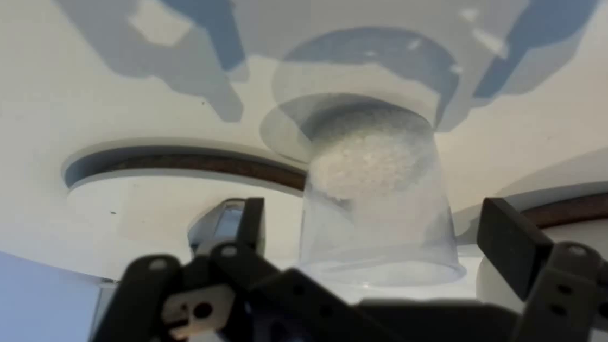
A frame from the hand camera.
The camera is separated from the colourless cup located at column 379, row 221 by 0.144 m.
A string stretched from the surface at column 511, row 244 to the colourless cup located at column 379, row 221 would measure 0.044 m.
Out of the surface at column 511, row 244 and the surface at column 576, row 181, the one further from the camera is the surface at column 576, row 181.
The z-distance from the camera to the surface at column 121, row 93 is 0.166 m.
The surface at column 491, row 159 is more remote from the camera than the surface at column 384, row 261 by 0.068 m.
